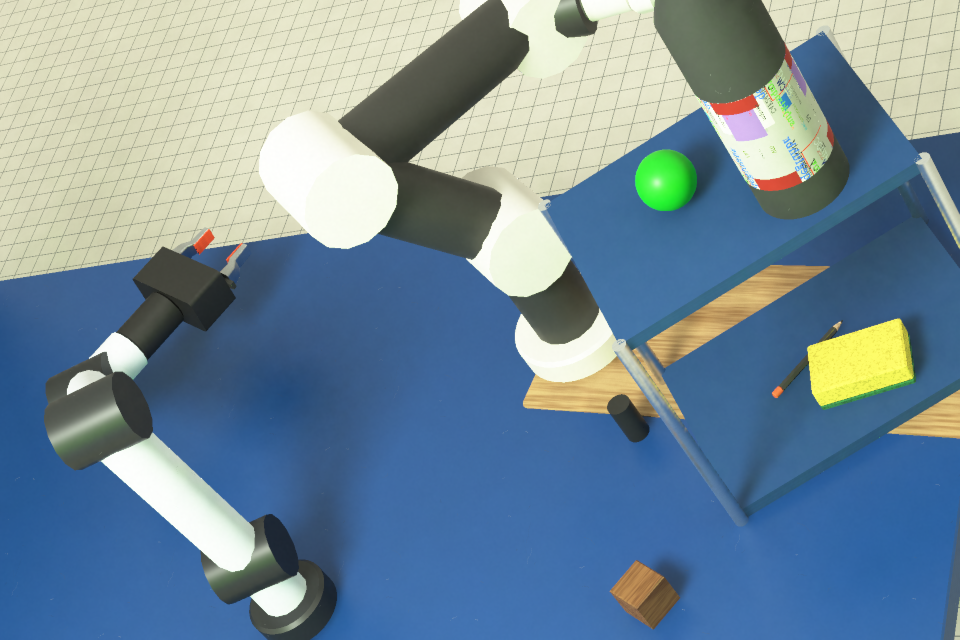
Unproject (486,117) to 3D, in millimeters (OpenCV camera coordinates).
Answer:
(11, -354, 3940)

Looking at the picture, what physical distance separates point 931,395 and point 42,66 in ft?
9.83

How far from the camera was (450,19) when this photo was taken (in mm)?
4173

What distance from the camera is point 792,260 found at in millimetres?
2385

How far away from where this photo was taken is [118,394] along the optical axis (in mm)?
2112

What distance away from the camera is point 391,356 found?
2.59 m

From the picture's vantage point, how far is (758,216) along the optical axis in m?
2.03

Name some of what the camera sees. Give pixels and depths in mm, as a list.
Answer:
- cylinder (628, 418): 2302 mm
- block (645, 594): 2144 mm

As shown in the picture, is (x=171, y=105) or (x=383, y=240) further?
(x=171, y=105)

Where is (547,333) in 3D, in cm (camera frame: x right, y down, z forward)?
(7.2, 1.4, 240.9)

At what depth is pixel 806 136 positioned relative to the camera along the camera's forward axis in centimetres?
194.4

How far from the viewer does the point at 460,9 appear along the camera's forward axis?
2.44 metres

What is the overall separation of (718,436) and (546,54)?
0.45 m

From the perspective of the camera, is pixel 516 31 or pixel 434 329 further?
pixel 434 329

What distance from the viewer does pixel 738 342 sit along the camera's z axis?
2.33 meters

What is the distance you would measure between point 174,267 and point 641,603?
2.630ft

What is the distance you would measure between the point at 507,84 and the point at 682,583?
6.276ft

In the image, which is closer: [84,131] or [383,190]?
[383,190]
